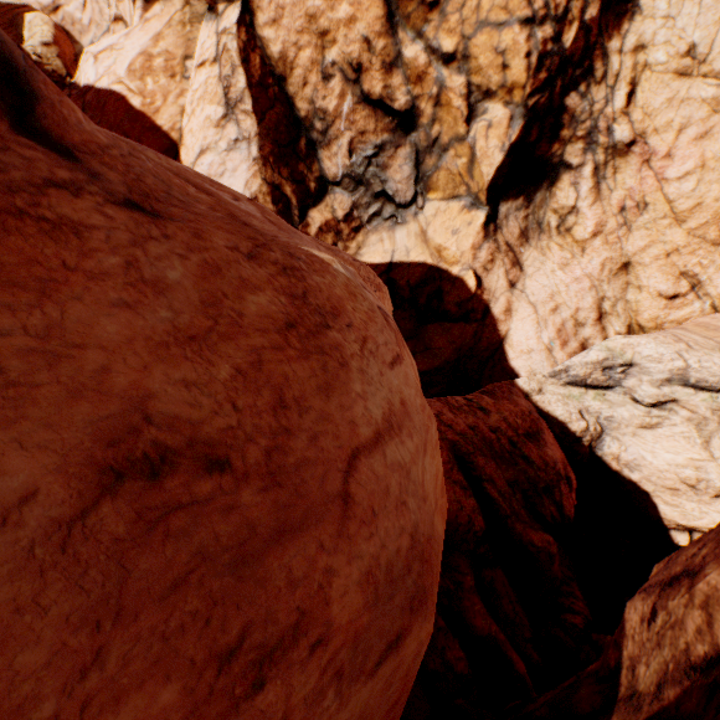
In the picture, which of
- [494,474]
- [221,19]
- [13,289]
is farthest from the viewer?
[221,19]

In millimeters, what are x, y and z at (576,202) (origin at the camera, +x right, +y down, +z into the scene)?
(8624, -6265, 16030)

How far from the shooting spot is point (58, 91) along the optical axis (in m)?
2.32

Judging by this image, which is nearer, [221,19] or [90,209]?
[90,209]

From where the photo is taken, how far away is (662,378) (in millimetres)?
12836

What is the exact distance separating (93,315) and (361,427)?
1.71 meters

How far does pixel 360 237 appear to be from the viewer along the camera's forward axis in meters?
18.5

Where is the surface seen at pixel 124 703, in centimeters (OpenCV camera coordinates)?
(-83, 121, 139)

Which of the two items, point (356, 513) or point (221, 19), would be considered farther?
point (221, 19)

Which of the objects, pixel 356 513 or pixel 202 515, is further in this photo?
pixel 356 513

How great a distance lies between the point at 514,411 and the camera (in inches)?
473

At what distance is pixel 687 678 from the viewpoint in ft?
12.2

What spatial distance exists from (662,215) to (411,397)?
55.3ft

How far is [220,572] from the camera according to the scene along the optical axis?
163 cm

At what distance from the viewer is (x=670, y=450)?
12683 mm

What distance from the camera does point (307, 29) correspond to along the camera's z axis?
1502cm

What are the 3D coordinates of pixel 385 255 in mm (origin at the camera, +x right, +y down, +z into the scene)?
(1111, -4679, 17772)

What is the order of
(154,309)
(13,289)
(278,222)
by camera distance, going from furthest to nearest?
(278,222) → (154,309) → (13,289)

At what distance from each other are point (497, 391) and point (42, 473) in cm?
1260

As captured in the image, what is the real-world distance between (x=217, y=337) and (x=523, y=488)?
1059 centimetres

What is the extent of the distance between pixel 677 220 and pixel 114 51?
25.1 m

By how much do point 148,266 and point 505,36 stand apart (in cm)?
1580

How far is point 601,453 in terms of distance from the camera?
14104mm
